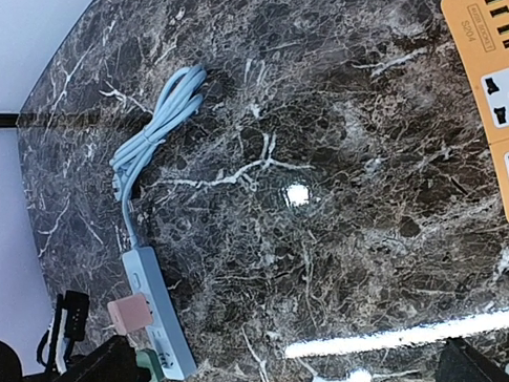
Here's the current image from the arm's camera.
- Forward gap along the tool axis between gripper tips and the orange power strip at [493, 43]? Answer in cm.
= 14.5
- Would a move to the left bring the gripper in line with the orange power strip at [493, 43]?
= No
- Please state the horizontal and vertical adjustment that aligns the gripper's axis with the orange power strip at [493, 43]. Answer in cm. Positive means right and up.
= [12.8, 8.3]
